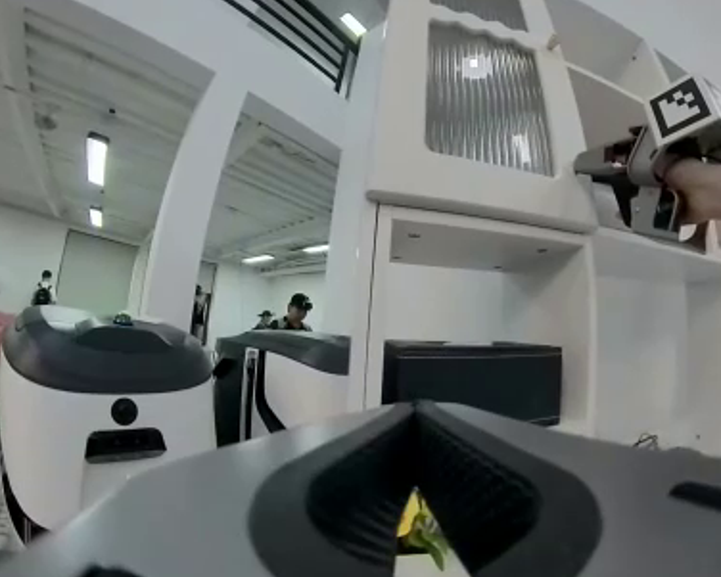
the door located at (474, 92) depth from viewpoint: 302 millimetres.
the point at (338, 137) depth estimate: 1920 millimetres.
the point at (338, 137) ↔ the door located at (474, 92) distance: 1843 millimetres.
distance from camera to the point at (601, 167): 235 millimetres.
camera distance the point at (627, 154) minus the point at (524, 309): -217 millimetres.
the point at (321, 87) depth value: 1791 millimetres.
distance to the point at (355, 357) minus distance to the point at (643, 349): -351 millimetres.
